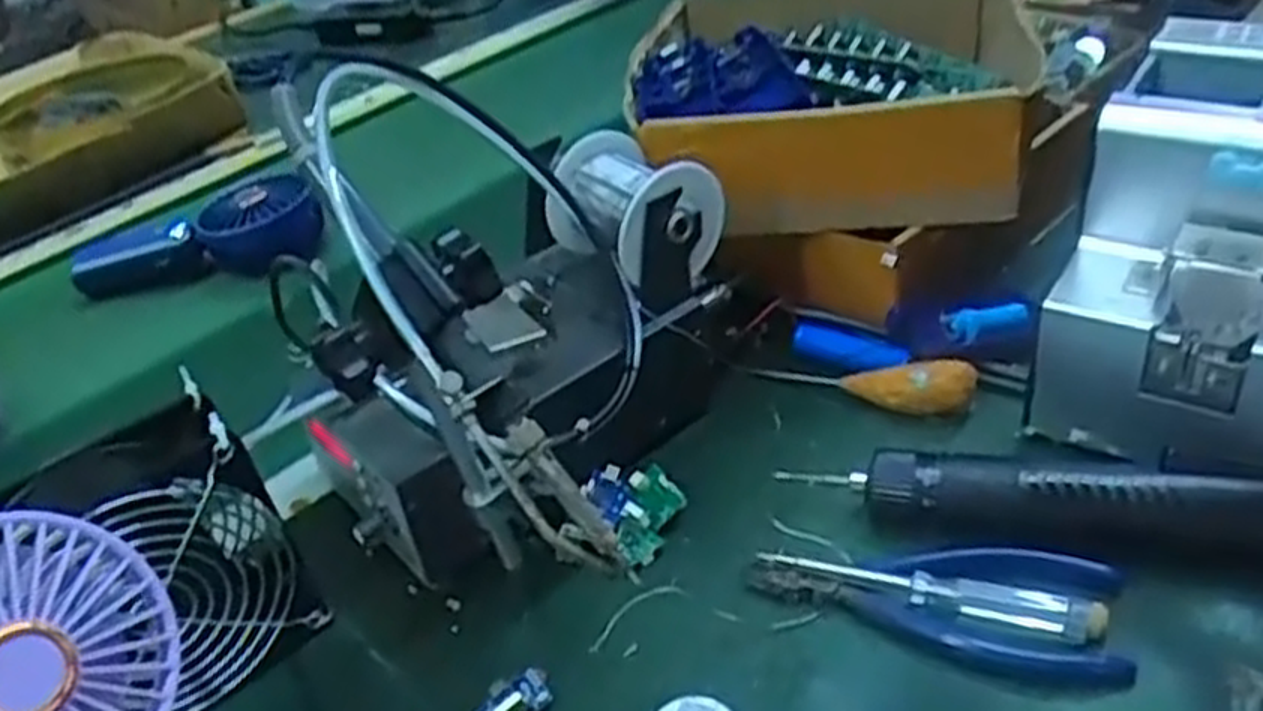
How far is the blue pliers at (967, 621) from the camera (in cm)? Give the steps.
Opposite edges: (749, 569), (1103, 628)
True span across the view ≈ 15.0 cm
Apparent span = √((1103 - 749)² + (628 - 569)²) = 359 px
Focal length ≈ 1060 px
Depth = focal length × true span / apparent span = 1060 × 15.0 / 359 = 44.3 cm
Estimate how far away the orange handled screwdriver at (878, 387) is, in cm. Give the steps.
Opposite edges: (756, 375), (972, 364)
True span across the view ≈ 11.3 cm
Apparent span = √((972 - 756)² + (375 - 364)²) = 216 px
Depth = focal length × true span / apparent span = 1060 × 11.3 / 216 = 55.5 cm
